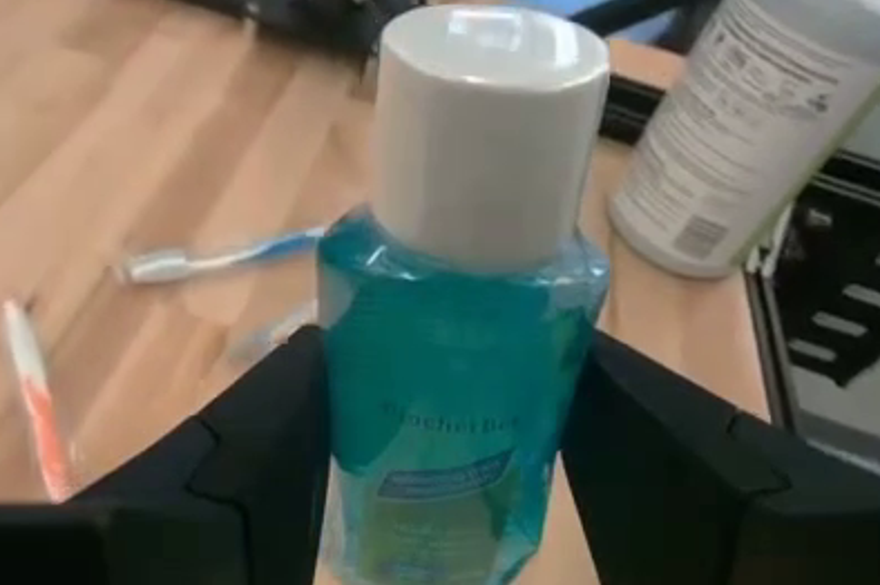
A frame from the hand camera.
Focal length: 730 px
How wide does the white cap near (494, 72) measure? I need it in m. 0.022
